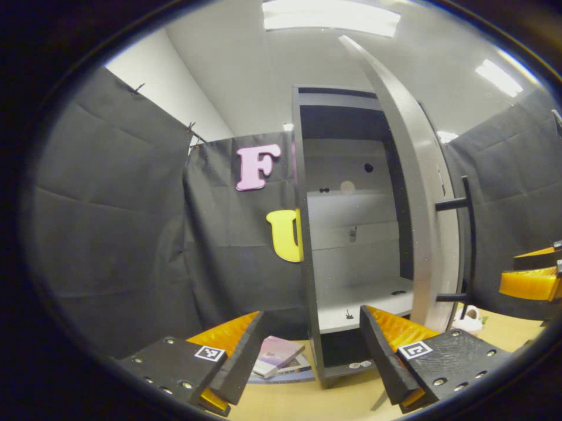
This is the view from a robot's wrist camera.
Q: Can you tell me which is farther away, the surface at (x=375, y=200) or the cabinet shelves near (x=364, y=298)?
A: The surface at (x=375, y=200).
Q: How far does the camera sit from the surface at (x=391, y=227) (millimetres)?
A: 636 mm.
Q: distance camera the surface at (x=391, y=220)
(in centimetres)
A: 64.1 cm.
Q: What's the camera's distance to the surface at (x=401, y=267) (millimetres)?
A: 594 mm.
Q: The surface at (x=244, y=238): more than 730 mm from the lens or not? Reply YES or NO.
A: YES.
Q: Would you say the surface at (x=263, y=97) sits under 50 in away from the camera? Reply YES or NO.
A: NO.
